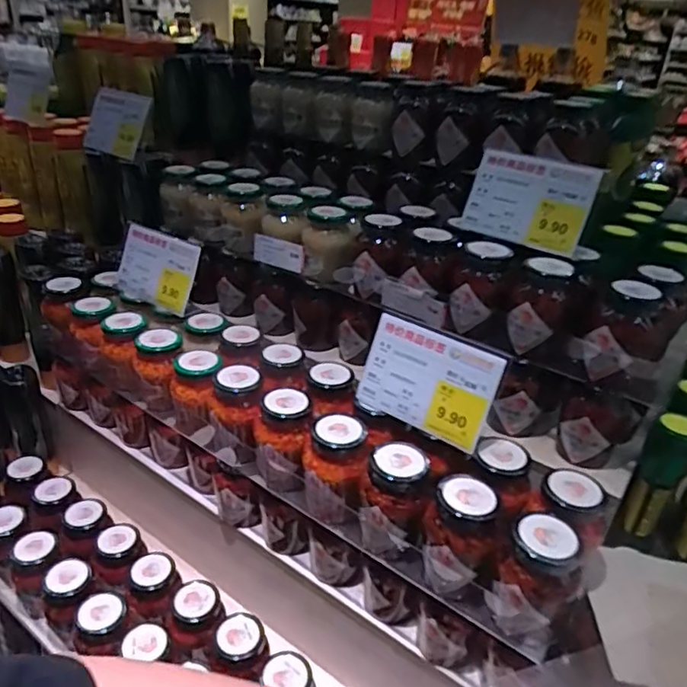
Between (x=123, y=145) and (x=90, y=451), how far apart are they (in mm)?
547

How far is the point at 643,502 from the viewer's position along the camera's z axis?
2.197ft

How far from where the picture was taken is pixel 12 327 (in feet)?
3.809

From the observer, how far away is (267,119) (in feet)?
3.314

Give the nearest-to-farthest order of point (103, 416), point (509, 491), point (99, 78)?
point (509, 491) < point (103, 416) < point (99, 78)

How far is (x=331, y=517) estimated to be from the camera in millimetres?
635

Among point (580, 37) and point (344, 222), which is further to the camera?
point (580, 37)

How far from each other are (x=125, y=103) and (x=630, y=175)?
0.846 metres

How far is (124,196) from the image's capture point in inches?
43.48

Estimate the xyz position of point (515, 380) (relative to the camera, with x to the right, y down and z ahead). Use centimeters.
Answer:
(20.3, 4.4, 69.1)

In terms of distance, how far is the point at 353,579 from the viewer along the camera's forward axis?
70.9cm

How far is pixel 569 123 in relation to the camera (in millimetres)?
733

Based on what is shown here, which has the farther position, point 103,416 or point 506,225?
point 103,416

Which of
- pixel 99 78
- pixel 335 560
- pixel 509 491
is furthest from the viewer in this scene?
pixel 99 78

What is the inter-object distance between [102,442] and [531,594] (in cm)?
74.1

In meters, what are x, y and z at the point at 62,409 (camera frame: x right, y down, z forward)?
(-0.473, 0.111, 0.984)

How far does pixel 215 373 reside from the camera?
70.6cm

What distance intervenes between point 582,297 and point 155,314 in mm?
588

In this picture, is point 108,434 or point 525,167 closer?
point 525,167

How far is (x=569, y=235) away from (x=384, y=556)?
41.4 cm

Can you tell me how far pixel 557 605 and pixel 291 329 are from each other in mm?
542

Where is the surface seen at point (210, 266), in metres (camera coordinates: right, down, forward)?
(-0.219, -0.127, 0.962)

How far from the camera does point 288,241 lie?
851mm
